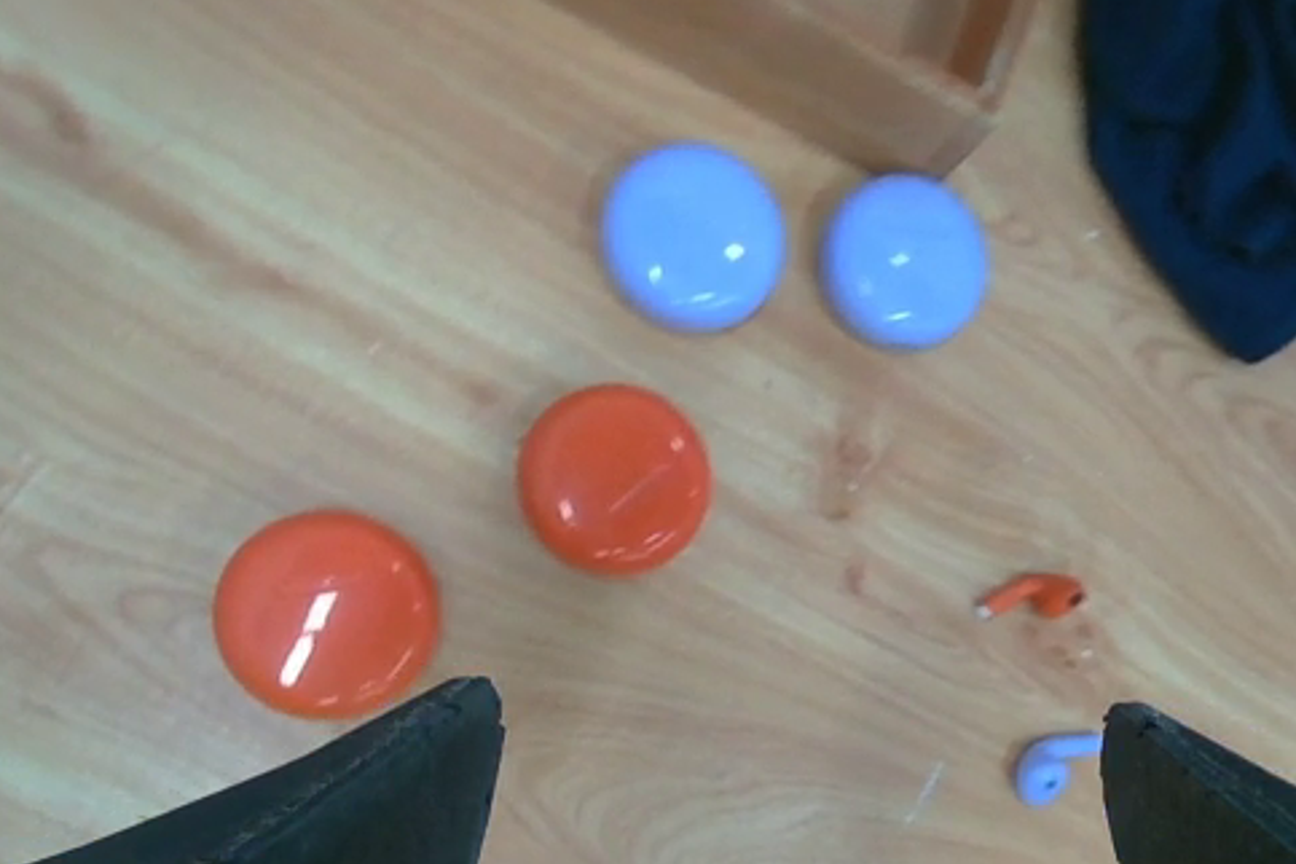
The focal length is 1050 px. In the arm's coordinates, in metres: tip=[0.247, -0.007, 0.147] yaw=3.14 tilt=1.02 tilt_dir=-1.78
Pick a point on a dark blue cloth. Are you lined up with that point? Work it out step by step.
Dark blue cloth: pixel (1278, 81)
Going straight down, the gripper lands at: (627, 712)
Offset right in the picture ≈ 0.180 m
Offset up in the picture ≈ 0.192 m
Picture right, in the arm's axes = (cos(yaw), sin(yaw)) = (cos(3.14), sin(3.14)) = (-1.000, 0.002)
Picture up, in the arm's axes = (-sin(yaw), cos(yaw)) = (-0.002, -1.000)
Move = offset right × picture right + offset up × picture up = 0.180 × (-1.000, 0.002) + 0.192 × (-0.002, -1.000) = (-0.180, -0.192) m
Goal = tip + move = (0.247, -0.007) + (-0.180, -0.192) = (0.067, -0.199) m
Length of the move = √((-0.180)² + (-0.192)²) = 0.263 m
Lined up (within 0.02 m)? 0.263 ≥ 0.02, so no
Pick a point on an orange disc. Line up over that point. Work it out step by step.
Orange disc: pixel (326, 599)
Going straight down, the gripper lands at: (627, 712)
Offset right in the picture ≈ -0.074 m
Offset up in the picture ≈ 0.024 m
Picture right, in the arm's axes = (cos(yaw), sin(yaw)) = (cos(3.14), sin(3.14)) = (-1.000, 0.002)
Picture up, in the arm's axes = (-sin(yaw), cos(yaw)) = (-0.002, -1.000)
Move = offset right × picture right + offset up × picture up = -0.074 × (-1.000, 0.002) + 0.024 × (-0.002, -1.000) = (0.074, -0.024) m
Goal = tip + move = (0.247, -0.007) + (0.074, -0.024) = (0.321, -0.031) m
Length of the move = √(0.074² + (-0.024)²) = 0.078 m
Lined up already (within 0.02 m)? 0.078 ≥ 0.02, so no
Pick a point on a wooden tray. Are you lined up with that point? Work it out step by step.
Wooden tray: pixel (873, 44)
Going straight down, the gripper lands at: (627, 712)
Offset right in the picture ≈ 0.045 m
Offset up in the picture ≈ 0.167 m
Picture right, in the arm's axes = (cos(yaw), sin(yaw)) = (cos(3.14), sin(3.14)) = (-1.000, 0.002)
Picture up, in the arm's axes = (-sin(yaw), cos(yaw)) = (-0.002, -1.000)
Move = offset right × picture right + offset up × picture up = 0.045 × (-1.000, 0.002) + 0.167 × (-0.002, -1.000) = (-0.045, -0.167) m
Goal = tip + move = (0.247, -0.007) + (-0.045, -0.167) = (0.202, -0.174) m
Length of the move = √((-0.045)² + (-0.167)²) = 0.173 m
Lined up (within 0.02 m)? 0.173 ≥ 0.02, so no
